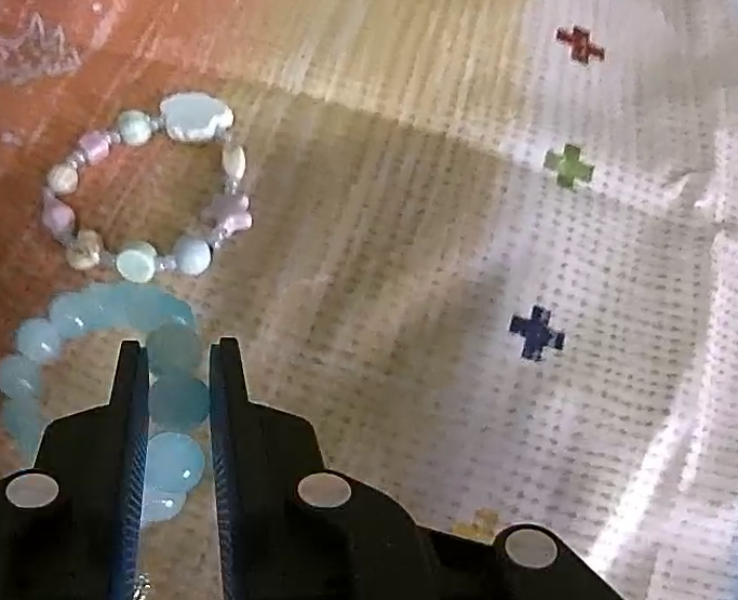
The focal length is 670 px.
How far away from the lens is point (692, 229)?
0.647 feet

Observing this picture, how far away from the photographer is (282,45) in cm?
21.2

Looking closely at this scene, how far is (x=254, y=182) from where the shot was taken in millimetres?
189

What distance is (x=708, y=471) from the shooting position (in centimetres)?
16.7

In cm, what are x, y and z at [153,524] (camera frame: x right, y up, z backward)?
(-4.8, -5.5, -14.8)

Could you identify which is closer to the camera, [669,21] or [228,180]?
[228,180]

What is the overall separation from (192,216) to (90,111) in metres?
0.055

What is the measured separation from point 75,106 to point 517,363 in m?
0.158

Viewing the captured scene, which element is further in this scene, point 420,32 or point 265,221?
point 420,32

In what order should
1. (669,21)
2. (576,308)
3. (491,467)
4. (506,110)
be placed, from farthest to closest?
(669,21), (506,110), (576,308), (491,467)

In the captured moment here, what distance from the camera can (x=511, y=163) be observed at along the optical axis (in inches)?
7.87

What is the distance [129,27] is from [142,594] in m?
0.186

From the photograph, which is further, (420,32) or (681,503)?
(420,32)

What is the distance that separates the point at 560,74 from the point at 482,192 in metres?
0.062

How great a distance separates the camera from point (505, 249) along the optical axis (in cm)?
18.8

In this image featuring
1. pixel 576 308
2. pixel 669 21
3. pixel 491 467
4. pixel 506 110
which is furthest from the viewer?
pixel 669 21

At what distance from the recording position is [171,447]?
0.388ft

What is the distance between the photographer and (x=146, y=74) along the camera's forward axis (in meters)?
0.204

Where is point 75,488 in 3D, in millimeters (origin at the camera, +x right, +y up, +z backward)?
(-36, -25, -76)

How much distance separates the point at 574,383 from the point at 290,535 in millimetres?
116

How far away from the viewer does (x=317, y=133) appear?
0.651 ft

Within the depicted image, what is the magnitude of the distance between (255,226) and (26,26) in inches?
4.97

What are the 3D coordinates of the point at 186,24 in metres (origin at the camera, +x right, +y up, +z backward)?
(-0.062, 0.097, -0.214)
